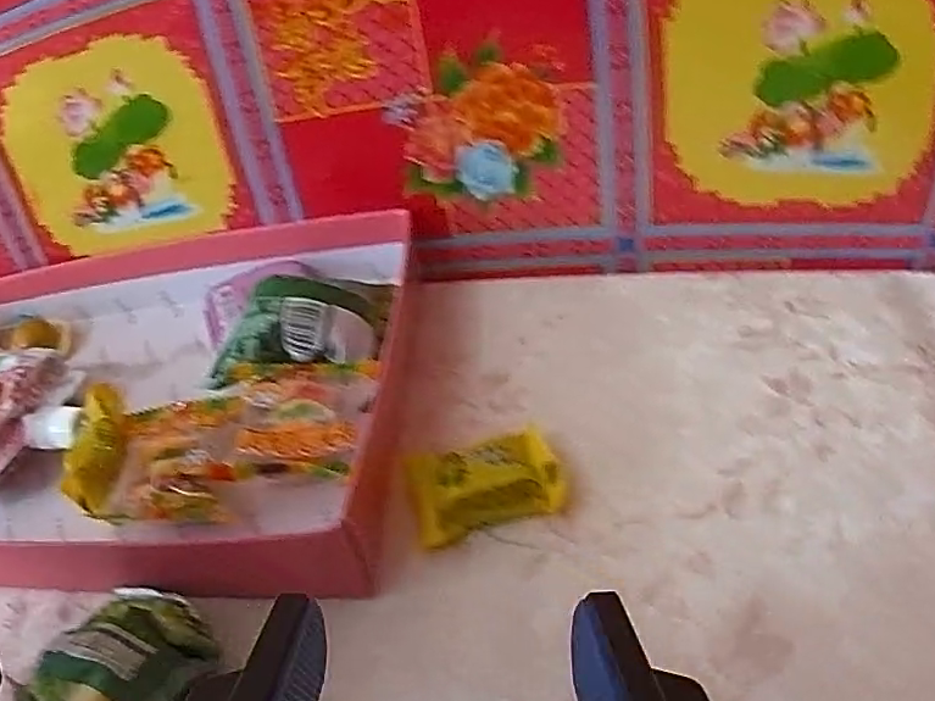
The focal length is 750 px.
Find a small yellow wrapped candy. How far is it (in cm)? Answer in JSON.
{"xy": [485, 483], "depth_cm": 21.2}
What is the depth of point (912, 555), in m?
0.180
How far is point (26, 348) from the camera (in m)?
0.317
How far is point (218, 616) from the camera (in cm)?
21.0
